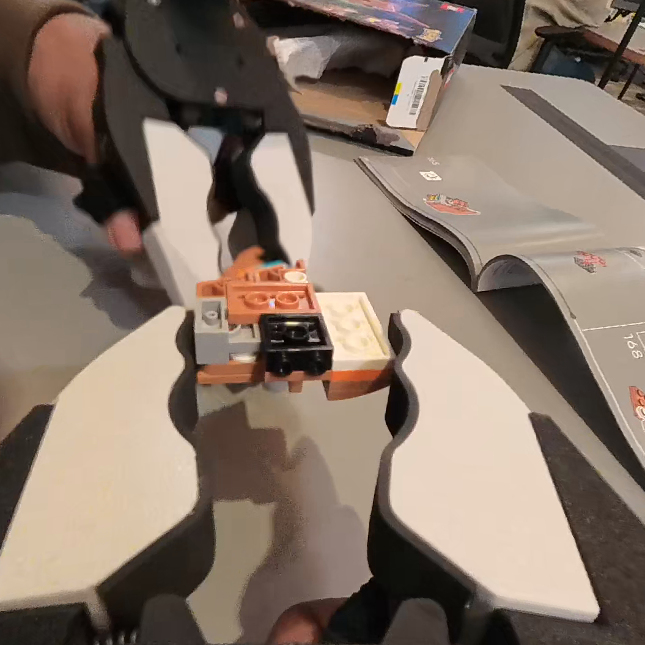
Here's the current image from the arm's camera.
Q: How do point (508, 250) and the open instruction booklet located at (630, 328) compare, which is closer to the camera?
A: open instruction booklet located at (630, 328)
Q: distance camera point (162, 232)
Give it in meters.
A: 0.186
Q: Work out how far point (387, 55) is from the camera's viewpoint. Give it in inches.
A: 23.3
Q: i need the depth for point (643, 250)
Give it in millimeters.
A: 326
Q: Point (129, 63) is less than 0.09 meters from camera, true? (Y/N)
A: N.
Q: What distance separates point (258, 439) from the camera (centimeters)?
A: 21.1
